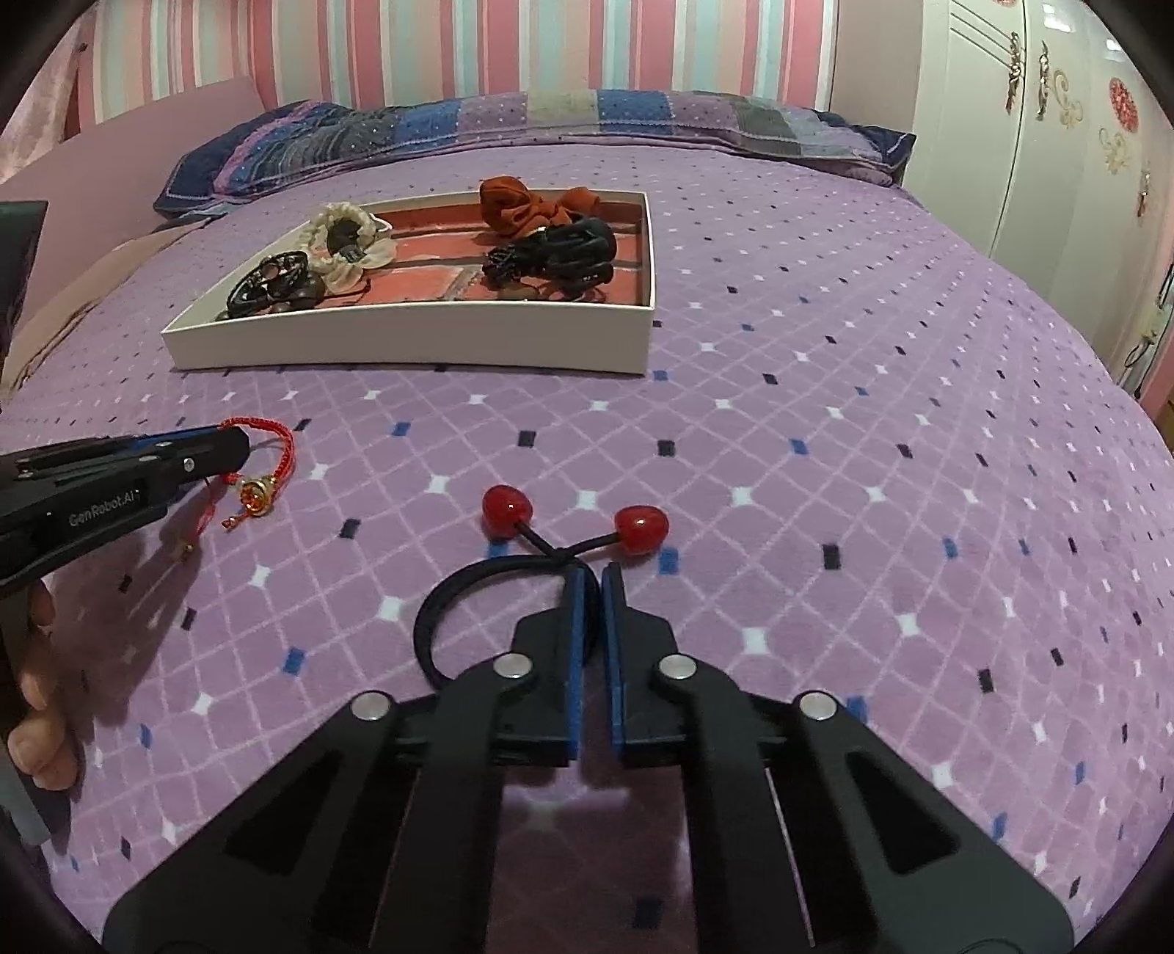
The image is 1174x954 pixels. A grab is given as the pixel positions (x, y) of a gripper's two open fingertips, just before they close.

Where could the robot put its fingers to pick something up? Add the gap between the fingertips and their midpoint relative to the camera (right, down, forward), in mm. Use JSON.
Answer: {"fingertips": [[458, 547], [554, 484]], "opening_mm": 38, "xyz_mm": [-25, 15, 142]}

